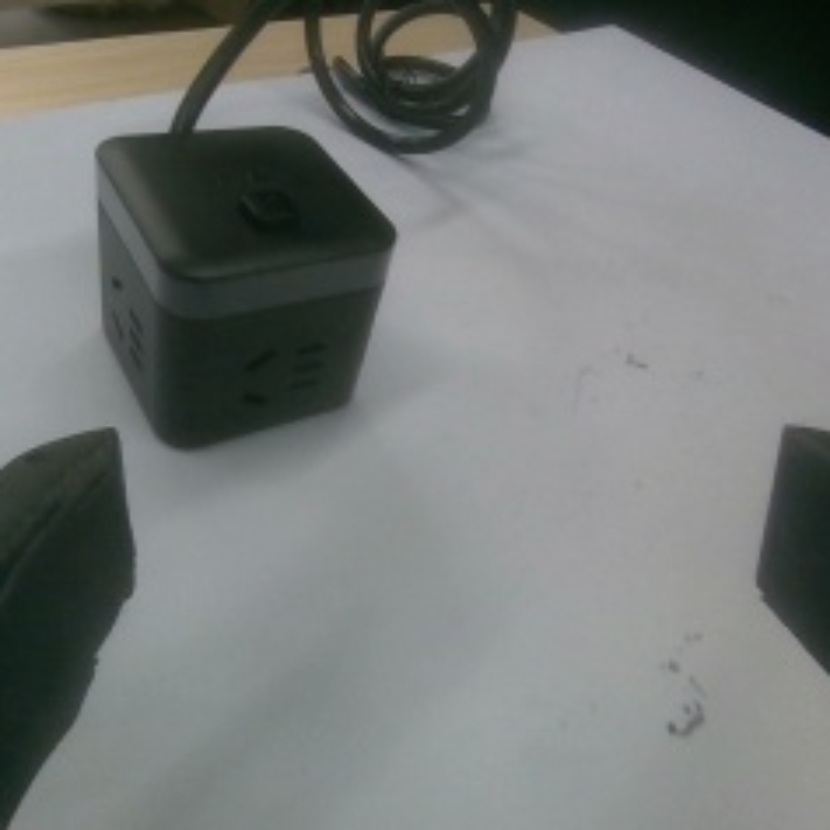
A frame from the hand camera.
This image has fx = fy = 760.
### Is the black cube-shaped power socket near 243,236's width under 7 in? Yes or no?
yes

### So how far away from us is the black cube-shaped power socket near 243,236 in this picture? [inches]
6.6 in

